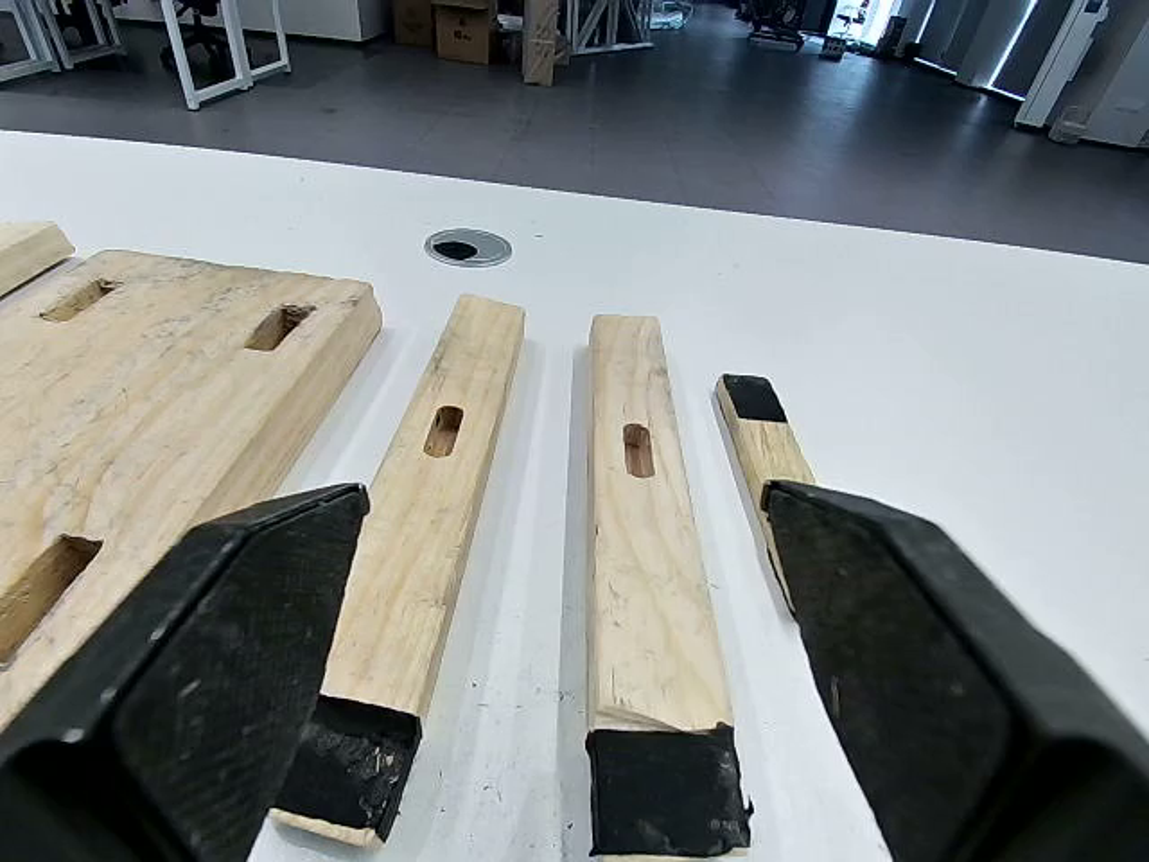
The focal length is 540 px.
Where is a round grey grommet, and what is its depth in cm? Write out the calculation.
Position in the image: (460, 246)
Edges: (426, 247), (510, 247)
Size in pixels = 510 − 426 = 84 px
Actual size ≈ 5.6 cm
Depth = focal length × actual size / size in pixels = 540 × 5.6 / 84 = 36.0 cm
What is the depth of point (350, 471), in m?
0.22
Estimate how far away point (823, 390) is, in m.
0.29
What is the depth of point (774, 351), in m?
0.32
